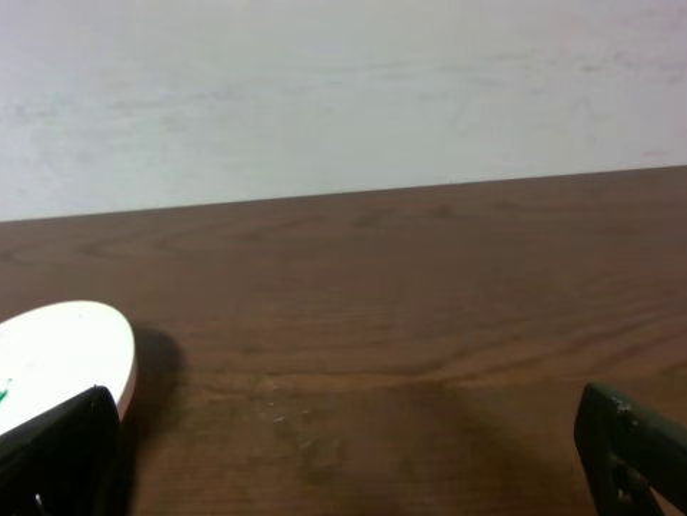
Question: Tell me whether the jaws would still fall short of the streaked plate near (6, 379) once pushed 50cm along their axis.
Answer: No.

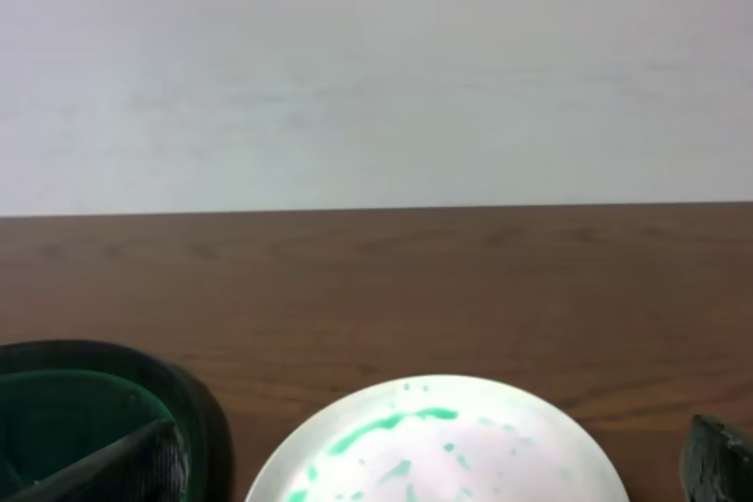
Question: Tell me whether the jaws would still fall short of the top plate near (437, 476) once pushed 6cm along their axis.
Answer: Yes.

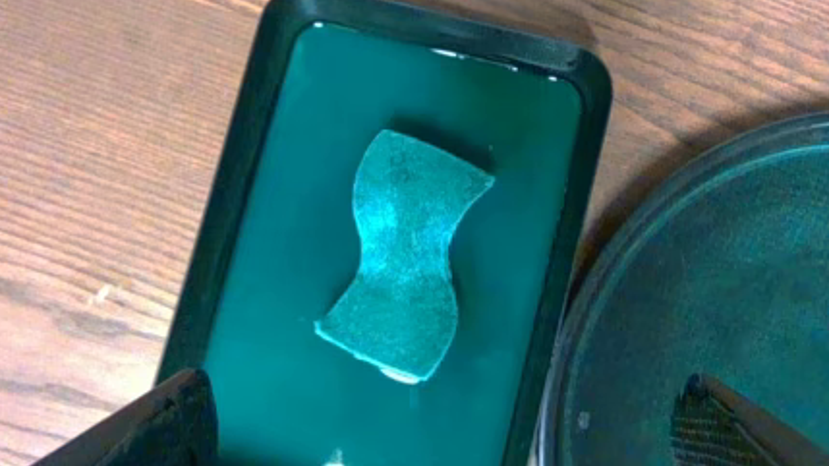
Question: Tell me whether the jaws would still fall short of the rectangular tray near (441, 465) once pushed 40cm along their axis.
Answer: No.

